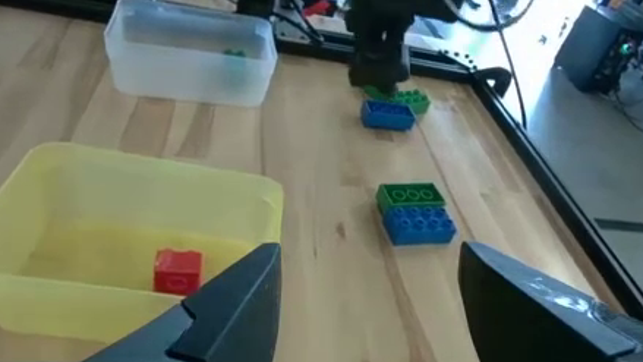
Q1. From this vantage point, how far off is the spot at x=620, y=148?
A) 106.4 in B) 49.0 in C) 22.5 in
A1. A

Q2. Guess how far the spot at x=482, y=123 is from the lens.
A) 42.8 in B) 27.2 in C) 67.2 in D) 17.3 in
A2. B

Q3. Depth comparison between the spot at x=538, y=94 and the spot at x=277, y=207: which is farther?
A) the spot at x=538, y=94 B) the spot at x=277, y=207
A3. A

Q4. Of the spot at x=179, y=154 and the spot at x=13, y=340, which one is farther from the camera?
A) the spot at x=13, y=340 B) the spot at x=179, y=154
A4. B

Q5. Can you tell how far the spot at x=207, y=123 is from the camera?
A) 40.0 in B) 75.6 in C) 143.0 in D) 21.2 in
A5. D

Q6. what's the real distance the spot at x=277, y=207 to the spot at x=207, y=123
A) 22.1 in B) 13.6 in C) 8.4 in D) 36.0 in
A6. C

